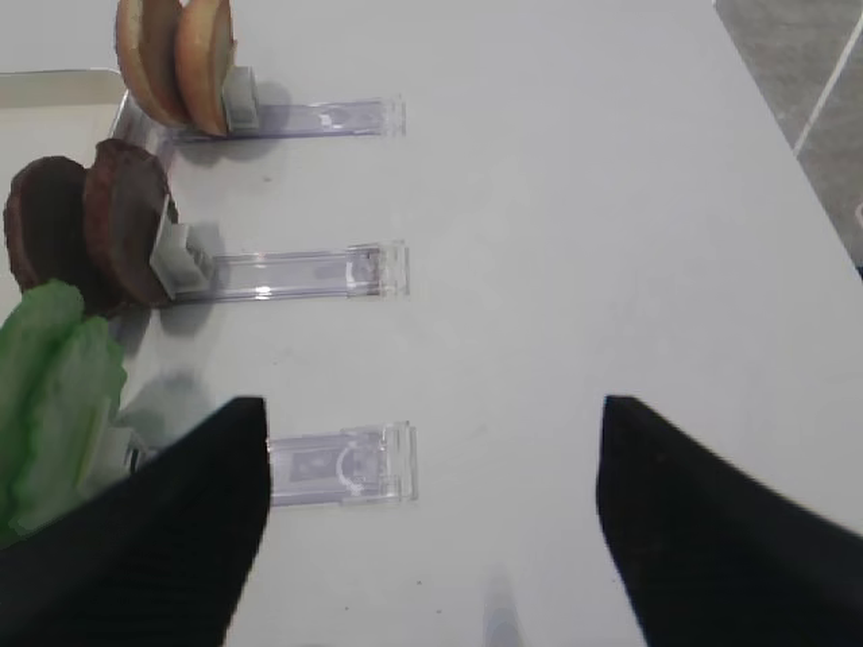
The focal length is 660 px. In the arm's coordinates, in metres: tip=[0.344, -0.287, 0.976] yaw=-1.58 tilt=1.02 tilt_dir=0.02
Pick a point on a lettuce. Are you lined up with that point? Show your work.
Lettuce: at (54, 391)
Where the gripper would land, going straight down: (449, 641)
Error right in the picture ≈ -0.148 m
Error up in the picture ≈ 0.069 m
Picture right, in the arm's axes = (cos(yaw), sin(yaw)) = (cos(-1.58), sin(-1.58)) = (-0.009, -1.000)
Picture up, in the arm's axes = (-sin(yaw), cos(yaw)) = (1.000, -0.009)
Move = error right × picture right + error up × picture up = -0.148 × (-0.009, -1.000) + 0.069 × (1.000, -0.009) = (0.070, 0.147) m
Goal = tip + move = (0.344, -0.287) + (0.070, 0.147) = (0.414, -0.140) m
Length of the move = √(0.070² + 0.147²) = 0.163 m
Lined up (within 0.02 m)? 0.163 ≥ 0.02, so no
